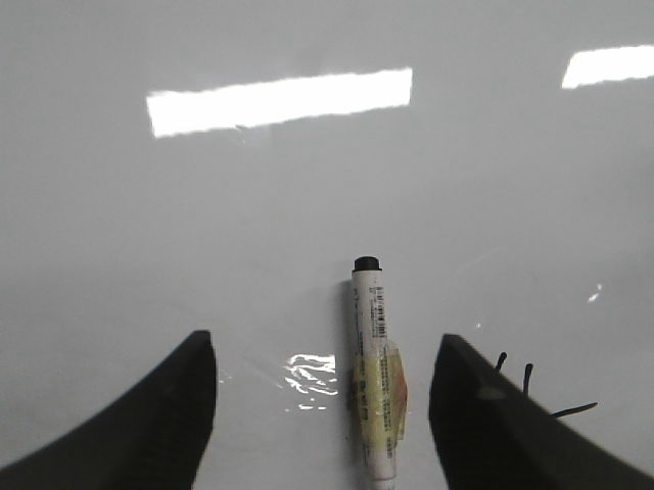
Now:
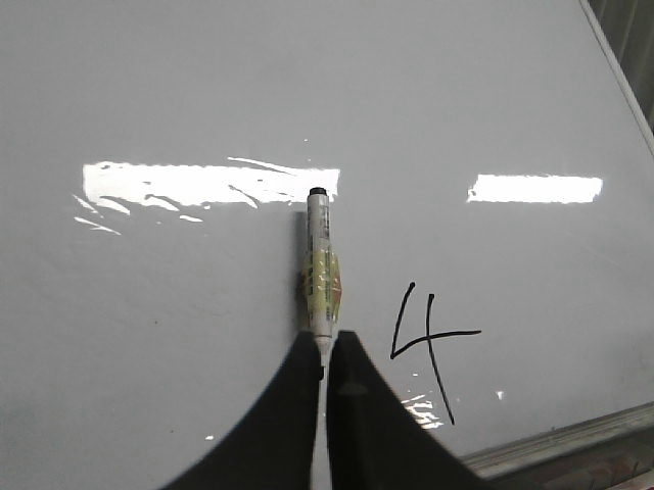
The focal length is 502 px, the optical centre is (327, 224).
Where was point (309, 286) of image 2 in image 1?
[362, 406]
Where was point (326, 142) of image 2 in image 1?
[372, 174]
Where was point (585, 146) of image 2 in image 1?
out of view
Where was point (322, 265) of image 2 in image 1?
[378, 379]
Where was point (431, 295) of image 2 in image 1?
[529, 366]
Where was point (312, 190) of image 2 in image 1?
[358, 262]
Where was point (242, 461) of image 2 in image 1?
on the gripper
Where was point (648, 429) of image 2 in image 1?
out of view
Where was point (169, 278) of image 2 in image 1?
hidden
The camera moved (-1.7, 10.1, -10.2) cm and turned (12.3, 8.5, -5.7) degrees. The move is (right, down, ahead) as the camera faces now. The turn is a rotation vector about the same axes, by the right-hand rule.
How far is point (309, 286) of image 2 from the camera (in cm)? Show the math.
In image 1: (362, 406)
Lens distortion: small
Corrected for the turn = (362, 406) rotated by (-12.3, -8.5, 5.7) degrees = (261, 540)
Parallax in y = 540 - 286 = 254 px
Pixels from centre = 540 - 224 = 316 px
Depth = (focal length · move down - pixels from centre · move ahead) / parallax = (502 · 10.1 - 316 · (-10.2)) / 254 = (5070.2 - (-3223.2)) / 254 = 8293.4 / 254 = 32.7 cm
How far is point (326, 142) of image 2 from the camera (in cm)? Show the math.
In image 1: (372, 174)
Lens distortion: small
Corrected for the turn = (372, 174) rotated by (-12.3, -8.5, 5.7) degrees = (297, 283)
Parallax in y = 283 - 142 = 141 px
Pixels from centre = 283 - 224 = 59 px
Depth = (focal length · move down - pixels from centre · move ahead) / parallax = (502 · 10.1 - 59 · (-10.2)) / 141 = (5070.2 - (-601.8)) / 141 = 5672 / 141 = 40.2 cm
